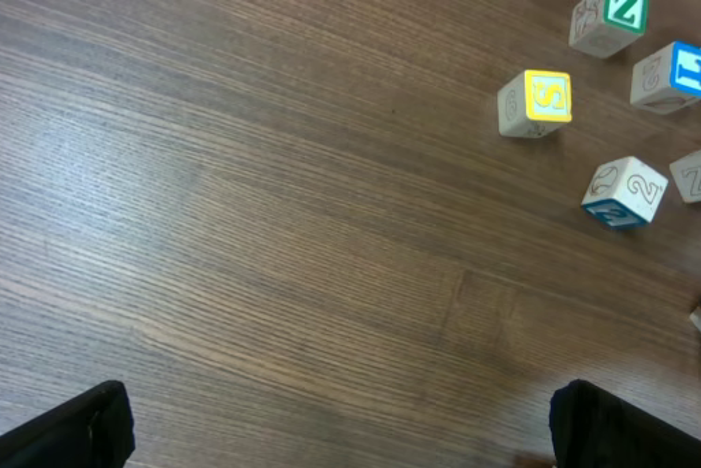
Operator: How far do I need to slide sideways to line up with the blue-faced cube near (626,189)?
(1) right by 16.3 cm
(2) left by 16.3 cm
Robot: (1)
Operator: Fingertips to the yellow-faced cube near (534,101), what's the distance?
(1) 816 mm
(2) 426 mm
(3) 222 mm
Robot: (3)
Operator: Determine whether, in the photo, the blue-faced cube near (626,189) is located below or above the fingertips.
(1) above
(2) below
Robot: (1)
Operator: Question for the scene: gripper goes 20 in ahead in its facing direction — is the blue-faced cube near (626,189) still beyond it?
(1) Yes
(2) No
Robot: (2)
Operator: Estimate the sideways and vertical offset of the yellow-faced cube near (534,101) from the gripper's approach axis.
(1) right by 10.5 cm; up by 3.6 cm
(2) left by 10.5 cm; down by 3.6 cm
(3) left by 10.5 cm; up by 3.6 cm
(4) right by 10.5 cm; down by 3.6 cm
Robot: (1)
